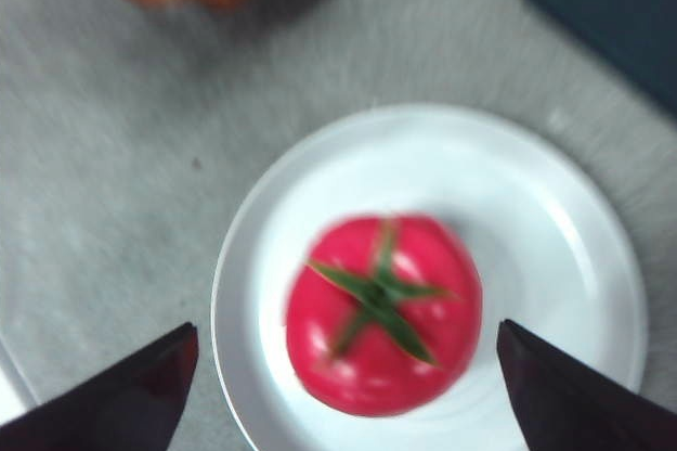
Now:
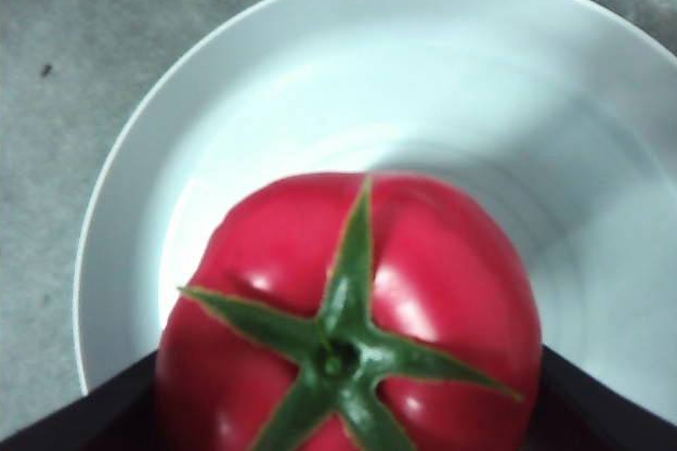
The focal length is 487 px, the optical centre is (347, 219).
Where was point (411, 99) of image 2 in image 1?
[413, 177]
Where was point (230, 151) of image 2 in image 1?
[307, 208]
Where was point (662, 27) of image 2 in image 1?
[553, 138]
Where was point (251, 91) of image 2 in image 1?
[321, 174]
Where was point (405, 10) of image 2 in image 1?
[409, 130]
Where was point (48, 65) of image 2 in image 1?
[197, 160]
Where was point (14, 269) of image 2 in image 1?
[163, 284]
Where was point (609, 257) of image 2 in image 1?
[531, 266]
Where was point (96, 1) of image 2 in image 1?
[230, 125]
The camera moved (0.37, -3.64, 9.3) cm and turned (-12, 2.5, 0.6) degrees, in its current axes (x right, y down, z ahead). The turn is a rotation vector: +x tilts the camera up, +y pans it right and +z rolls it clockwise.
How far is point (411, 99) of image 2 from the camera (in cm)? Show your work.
In image 1: (413, 177)
Lens distortion: small
Corrected for the turn = (413, 177) rotated by (12, -2.5, -0.6) degrees = (393, 71)
Shift in y = 71 - 99 = -28 px
Pixels from centre = 71 - 219 = -148 px
Depth = (focal length × move down - pixels from centre × move ahead) / shift = (487 × (-3.64) - (-148) × 9.3) / (-28) = (-1772.68 - (-1376.4)) / (-28) = -396.28 / (-28) = 14.2 cm
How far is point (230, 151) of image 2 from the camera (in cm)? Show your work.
In image 1: (307, 208)
Lens distortion: small
Corrected for the turn = (307, 208) rotated by (12, -2.5, -0.6) degrees = (283, 104)
Shift in x = 283 - 230 = 53 px
Pixels from centre = 283 - 347 = -64 px
Depth = (focal length × move right - pixels from centre × move ahead) / shift = (487 × 0.37 - (-64) × 9.3) / 53 = (180.19 - (-595.2)) / 53 = 775.39 / 53 = 14.6 cm
